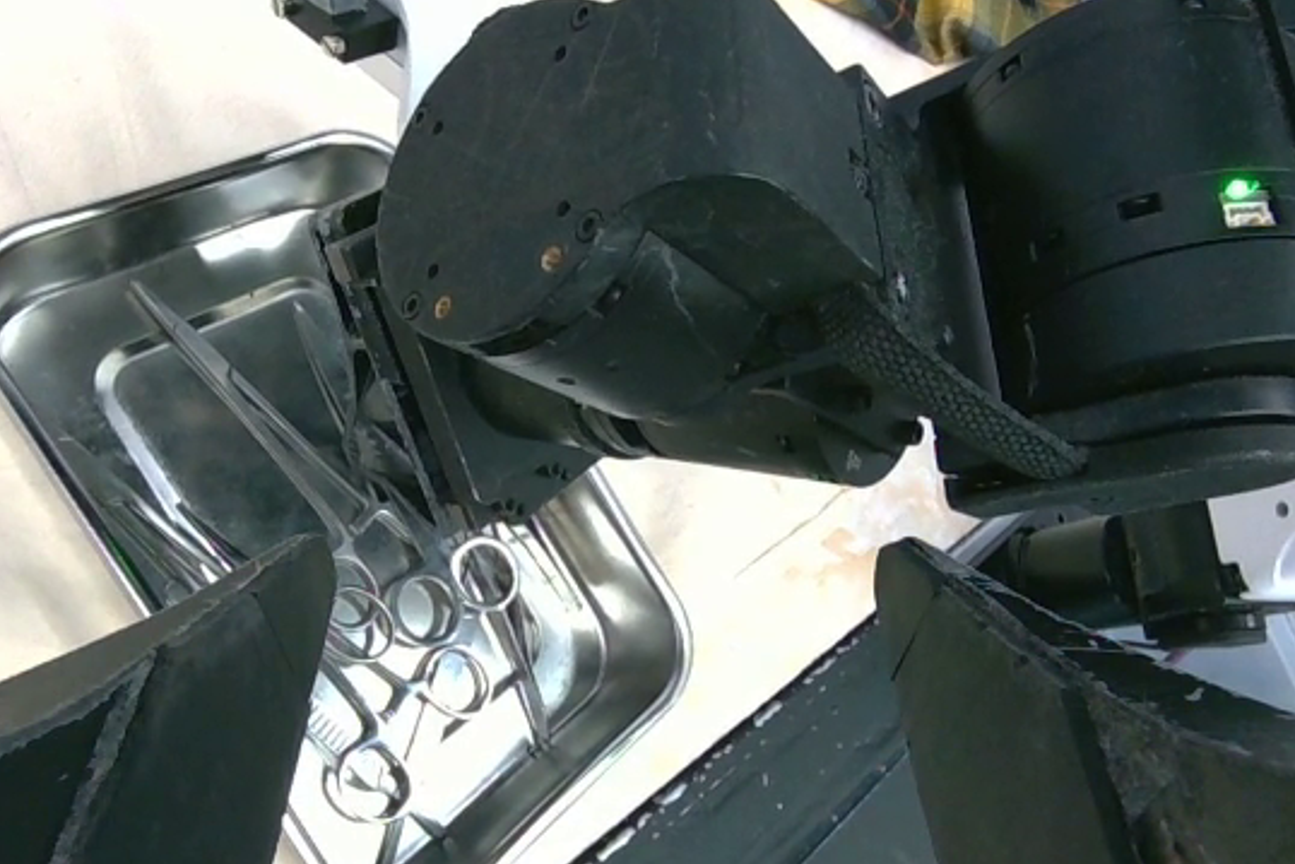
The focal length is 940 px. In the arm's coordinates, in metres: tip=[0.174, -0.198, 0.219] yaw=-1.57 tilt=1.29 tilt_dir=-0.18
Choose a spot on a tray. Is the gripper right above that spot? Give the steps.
Tray: at (102, 393)
Spot straight below the gripper: (285, 686)
Offset right in the picture ≈ -0.071 m
Offset up in the picture ≈ 0.088 m
Picture right, in the arm's axes = (cos(yaw), sin(yaw)) = (cos(-1.57), sin(-1.57)) = (0.001, -1.000)
Picture up, in the arm's axes = (-sin(yaw), cos(yaw)) = (1.000, 0.001)
Move = offset right × picture right + offset up × picture up = -0.071 × (0.001, -1.000) + 0.088 × (1.000, 0.001) = (0.088, 0.071) m
Goal = tip + move = (0.174, -0.198) + (0.088, 0.071) = (0.262, -0.127) m
Distance to move = √(0.088² + 0.071²) = 0.113 m
Lined up (within 0.02 m)? 0.113 ≥ 0.02, so no
